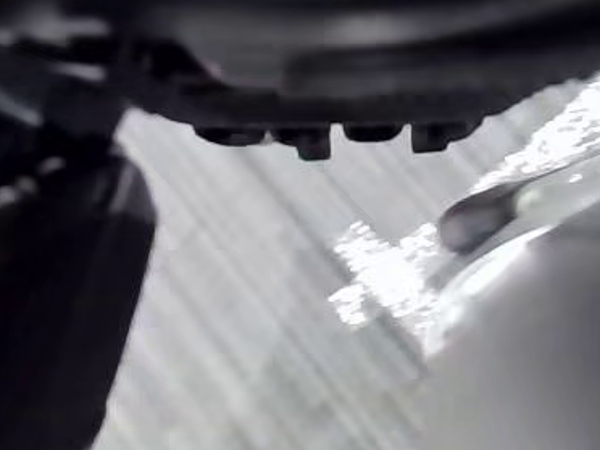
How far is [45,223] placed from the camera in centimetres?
5.3

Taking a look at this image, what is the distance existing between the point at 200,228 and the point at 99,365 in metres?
0.650

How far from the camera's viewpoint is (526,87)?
2.47 inches

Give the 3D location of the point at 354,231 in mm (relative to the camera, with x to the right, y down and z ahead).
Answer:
(73, 9, 653)

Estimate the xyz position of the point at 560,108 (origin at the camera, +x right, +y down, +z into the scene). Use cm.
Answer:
(30.8, -13.7, 59.1)

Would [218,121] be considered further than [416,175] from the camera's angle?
No

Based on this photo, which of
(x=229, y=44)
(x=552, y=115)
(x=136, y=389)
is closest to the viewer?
(x=229, y=44)

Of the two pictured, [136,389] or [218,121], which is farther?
[136,389]

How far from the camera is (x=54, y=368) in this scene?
0.066m

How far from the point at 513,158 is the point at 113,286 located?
2.013 feet

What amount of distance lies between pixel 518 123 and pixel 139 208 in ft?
2.022

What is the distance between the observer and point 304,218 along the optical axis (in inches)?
26.36

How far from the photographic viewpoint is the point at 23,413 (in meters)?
0.067

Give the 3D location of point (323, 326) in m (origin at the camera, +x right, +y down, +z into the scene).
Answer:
(0.033, 0.142, 0.678)

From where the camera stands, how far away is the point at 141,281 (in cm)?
7.8

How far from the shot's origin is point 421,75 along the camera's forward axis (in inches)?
2.23

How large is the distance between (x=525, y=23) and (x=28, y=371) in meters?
0.070

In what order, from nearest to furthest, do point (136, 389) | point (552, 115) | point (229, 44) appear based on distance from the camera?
point (229, 44), point (552, 115), point (136, 389)

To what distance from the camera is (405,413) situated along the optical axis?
0.660 m

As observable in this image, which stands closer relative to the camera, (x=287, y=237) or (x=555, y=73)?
(x=555, y=73)

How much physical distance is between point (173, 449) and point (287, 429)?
0.201 m

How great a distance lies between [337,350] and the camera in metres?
0.676

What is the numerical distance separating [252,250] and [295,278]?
7.4cm
